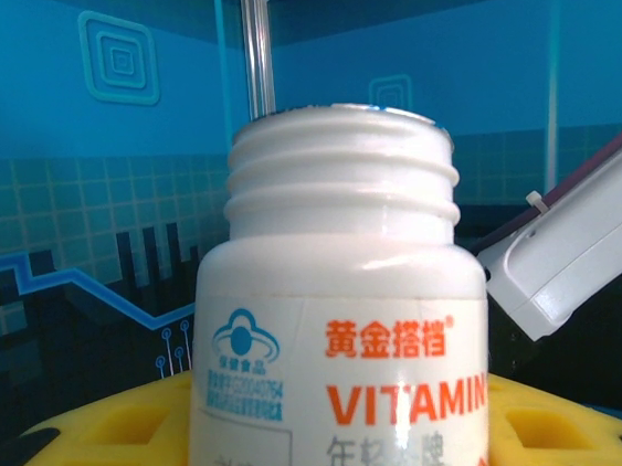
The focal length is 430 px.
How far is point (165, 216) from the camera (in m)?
0.674
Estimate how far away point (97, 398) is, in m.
0.581
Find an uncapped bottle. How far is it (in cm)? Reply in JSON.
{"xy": [340, 298], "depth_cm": 5.2}
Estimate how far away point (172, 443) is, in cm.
6.1
